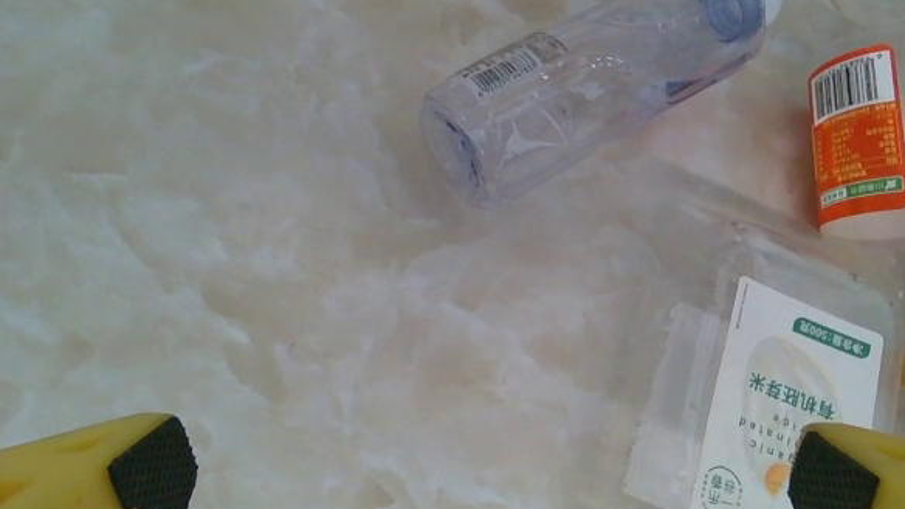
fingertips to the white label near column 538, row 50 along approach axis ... 17.1 centimetres
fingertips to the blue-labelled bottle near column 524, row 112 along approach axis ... 15.2 centimetres
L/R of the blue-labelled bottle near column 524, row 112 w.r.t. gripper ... right
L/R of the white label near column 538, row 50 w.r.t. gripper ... right
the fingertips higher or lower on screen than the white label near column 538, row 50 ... lower
